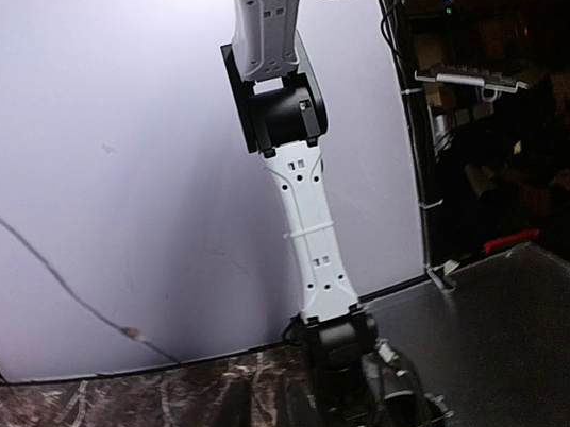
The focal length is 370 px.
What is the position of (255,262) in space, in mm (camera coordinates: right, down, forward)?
(-51, 86, 631)

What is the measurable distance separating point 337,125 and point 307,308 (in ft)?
1.067

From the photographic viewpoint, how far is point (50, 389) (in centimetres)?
54.9

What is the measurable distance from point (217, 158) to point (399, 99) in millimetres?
325

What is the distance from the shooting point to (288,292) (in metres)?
0.655

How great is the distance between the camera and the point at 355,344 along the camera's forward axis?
0.387 metres

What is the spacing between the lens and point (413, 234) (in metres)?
0.661

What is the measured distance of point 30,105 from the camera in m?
0.503

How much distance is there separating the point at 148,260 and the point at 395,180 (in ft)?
1.498

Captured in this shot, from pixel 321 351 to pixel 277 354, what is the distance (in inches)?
8.64

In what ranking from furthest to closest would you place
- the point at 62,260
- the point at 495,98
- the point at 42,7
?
1. the point at 495,98
2. the point at 62,260
3. the point at 42,7

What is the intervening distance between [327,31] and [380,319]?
19.22 inches

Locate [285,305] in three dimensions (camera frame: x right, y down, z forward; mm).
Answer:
(2, 170, 661)

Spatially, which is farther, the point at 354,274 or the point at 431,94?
the point at 354,274

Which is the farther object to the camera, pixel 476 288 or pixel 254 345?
pixel 254 345

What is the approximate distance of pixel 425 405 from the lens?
394 mm

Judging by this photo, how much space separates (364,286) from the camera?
0.677 meters

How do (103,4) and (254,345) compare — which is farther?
(254,345)

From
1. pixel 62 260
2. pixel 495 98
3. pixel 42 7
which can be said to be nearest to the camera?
pixel 42 7

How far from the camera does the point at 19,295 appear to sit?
1.936 feet

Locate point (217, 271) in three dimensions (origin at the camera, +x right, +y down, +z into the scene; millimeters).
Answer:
(-117, 102, 625)

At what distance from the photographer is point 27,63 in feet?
1.579

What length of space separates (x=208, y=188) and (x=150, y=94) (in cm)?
18.2
